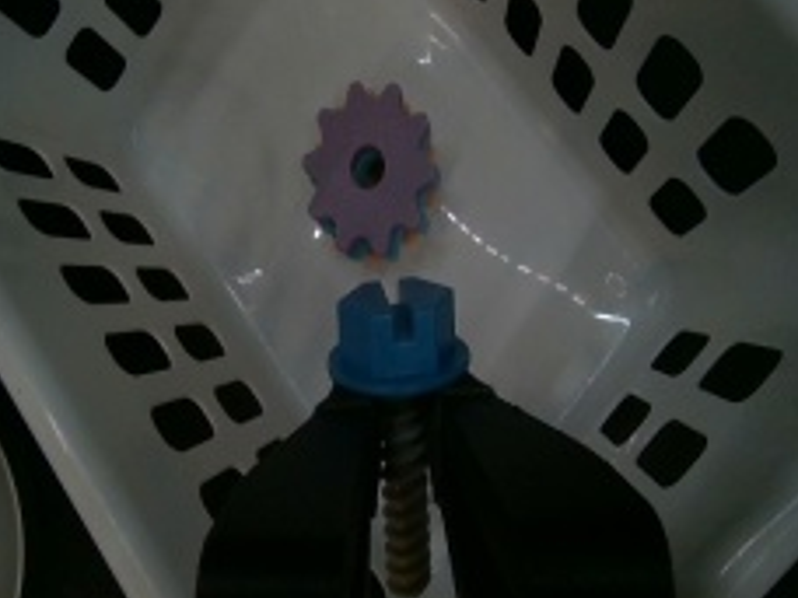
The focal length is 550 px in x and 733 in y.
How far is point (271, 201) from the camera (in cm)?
24.8
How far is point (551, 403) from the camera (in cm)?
22.0
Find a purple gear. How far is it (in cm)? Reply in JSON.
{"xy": [372, 169], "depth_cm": 23.4}
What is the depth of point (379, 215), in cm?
22.1
